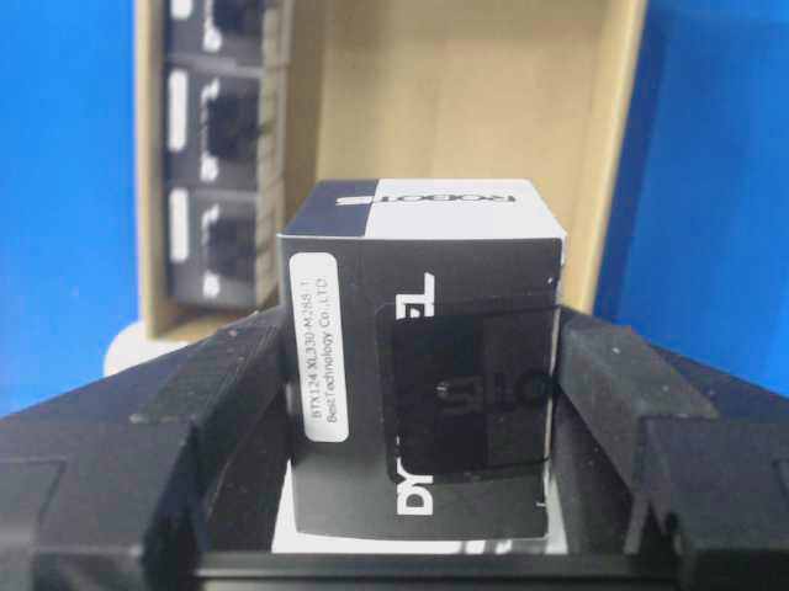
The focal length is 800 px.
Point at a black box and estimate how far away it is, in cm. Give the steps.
Pixel: (387, 270)
Endpoints: (291, 359), (552, 359)
Size in pixels = 552 - 291 = 261 px
Real size ≈ 4.5 cm
Distance = focal length · real size / size in pixels = 800 · 4.5 / 261 = 13.8 cm
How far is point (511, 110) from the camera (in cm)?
42.1
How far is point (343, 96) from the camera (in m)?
0.427
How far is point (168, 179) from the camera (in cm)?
39.6
